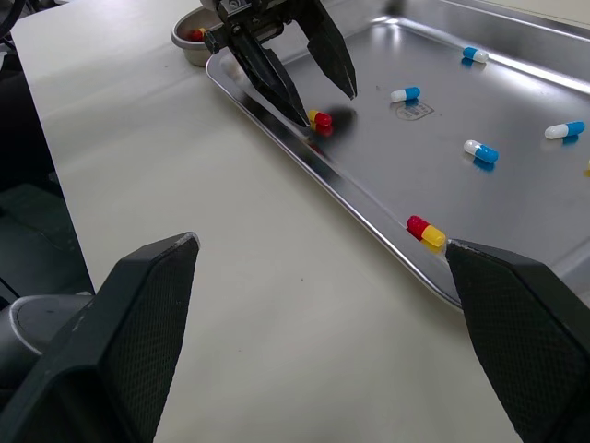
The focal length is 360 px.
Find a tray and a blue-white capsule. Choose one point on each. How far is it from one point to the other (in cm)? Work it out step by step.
Tray: at (392, 161), depth ≈ 21.4 cm
Blue-white capsule: at (484, 152), depth ≈ 19.8 cm
Difference across the image ≈ 4.7 cm
Depth difference = 21.4 - 19.8 = 1.6 cm
Straight-line distance = √(difference across the image² + depth difference²) = √(4.7² + 1.6²) = 5.0 cm
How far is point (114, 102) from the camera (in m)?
0.323
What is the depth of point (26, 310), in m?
0.316
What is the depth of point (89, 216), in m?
0.227
